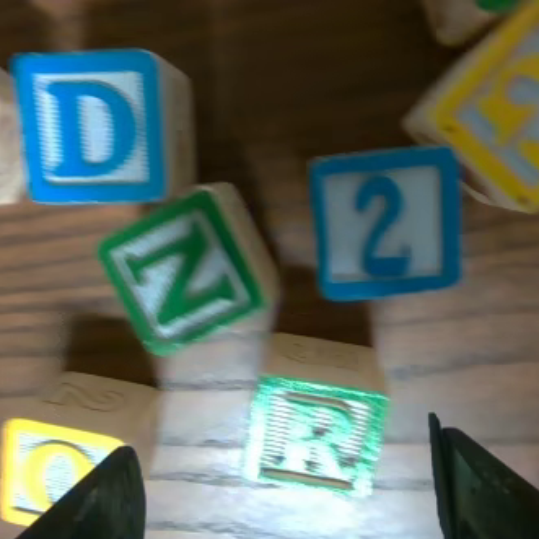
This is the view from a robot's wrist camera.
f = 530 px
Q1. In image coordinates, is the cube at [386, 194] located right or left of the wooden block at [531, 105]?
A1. left

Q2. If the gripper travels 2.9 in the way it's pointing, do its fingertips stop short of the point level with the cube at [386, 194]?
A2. No.

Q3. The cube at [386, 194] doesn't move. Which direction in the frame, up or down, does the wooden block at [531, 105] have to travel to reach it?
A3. down

